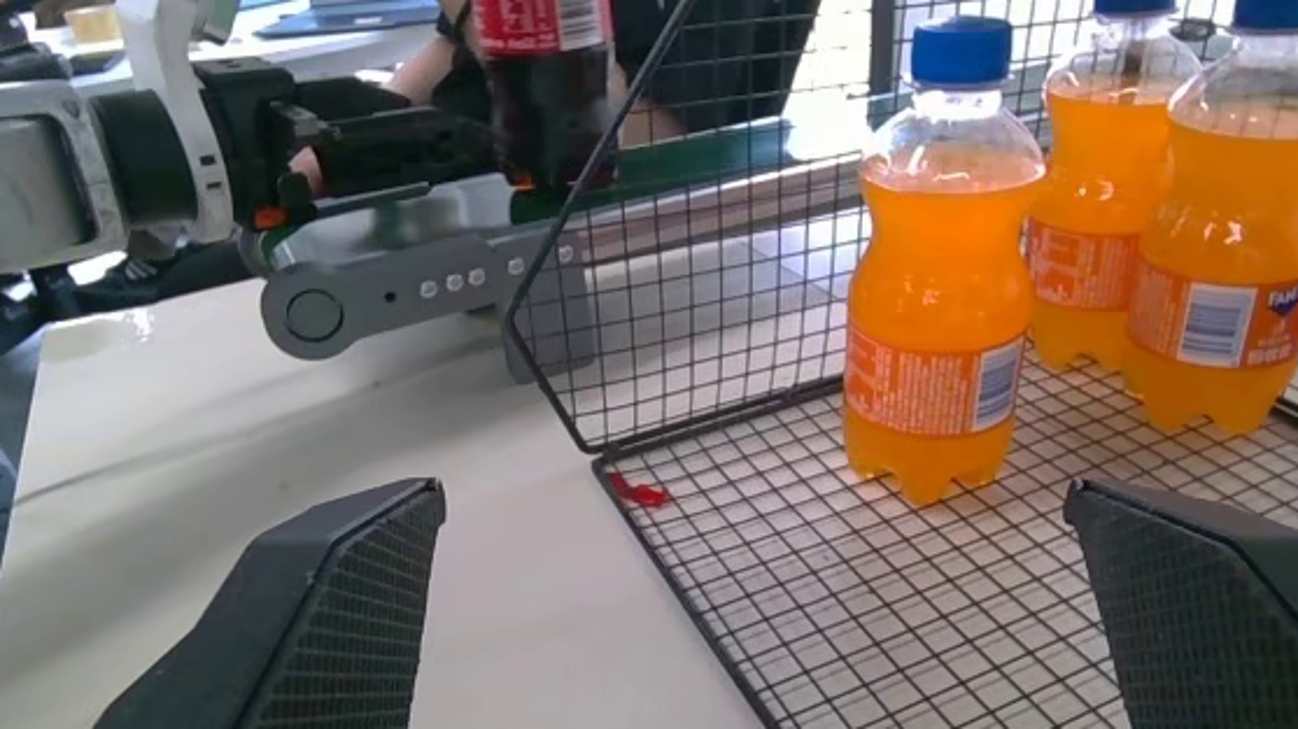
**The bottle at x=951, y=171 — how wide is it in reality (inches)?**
2.1 in

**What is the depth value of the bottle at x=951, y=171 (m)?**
0.283 m

